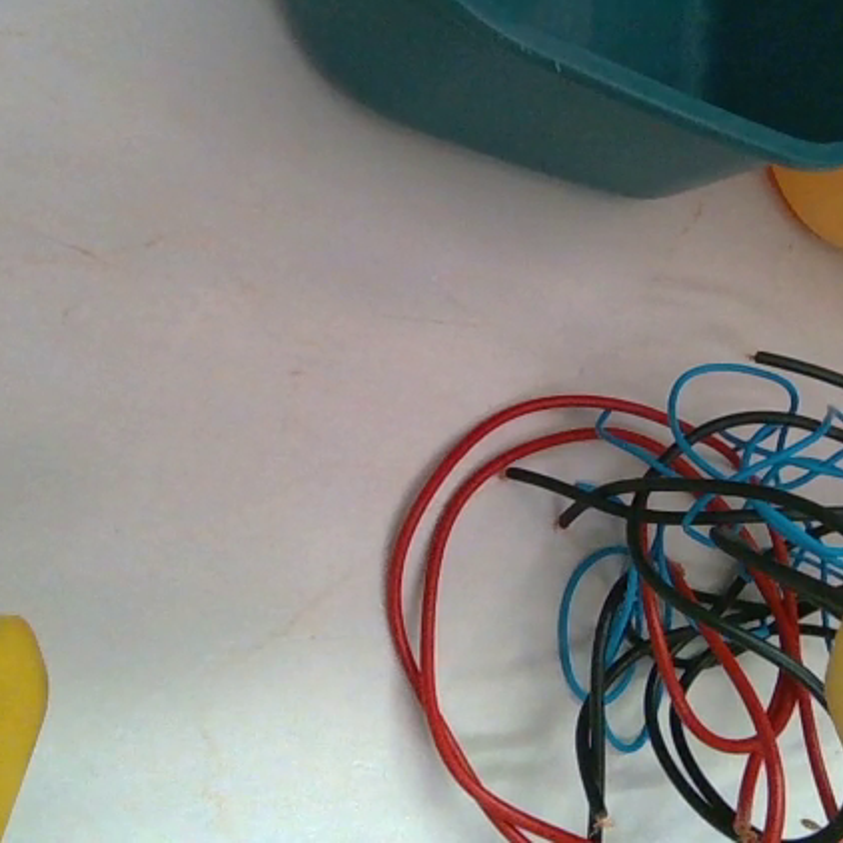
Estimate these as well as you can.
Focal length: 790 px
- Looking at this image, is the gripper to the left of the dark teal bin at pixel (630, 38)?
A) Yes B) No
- A) Yes
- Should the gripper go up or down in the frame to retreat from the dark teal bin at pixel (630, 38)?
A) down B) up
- A) down
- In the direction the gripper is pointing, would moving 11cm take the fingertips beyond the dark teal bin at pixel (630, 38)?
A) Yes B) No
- B) No
